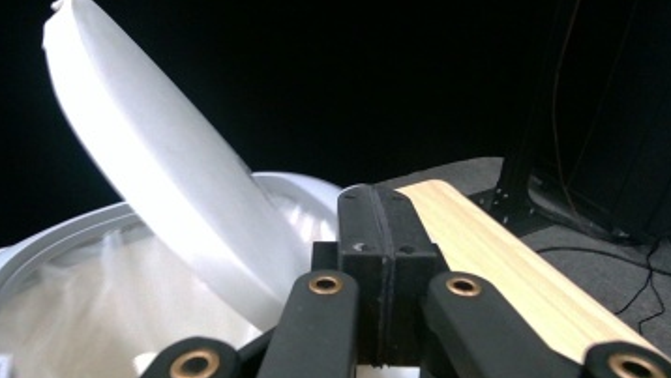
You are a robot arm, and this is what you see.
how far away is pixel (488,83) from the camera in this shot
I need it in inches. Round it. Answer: It's about 56 inches away.
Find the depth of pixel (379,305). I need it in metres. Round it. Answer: I'd say 0.08 metres.
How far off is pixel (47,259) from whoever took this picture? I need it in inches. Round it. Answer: Estimated at 8 inches.
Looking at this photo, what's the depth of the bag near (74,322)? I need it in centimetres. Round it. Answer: Roughly 21 centimetres from the viewpoint.
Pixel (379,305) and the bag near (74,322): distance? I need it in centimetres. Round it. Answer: Somewhere around 20 centimetres.
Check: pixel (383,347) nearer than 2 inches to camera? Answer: no
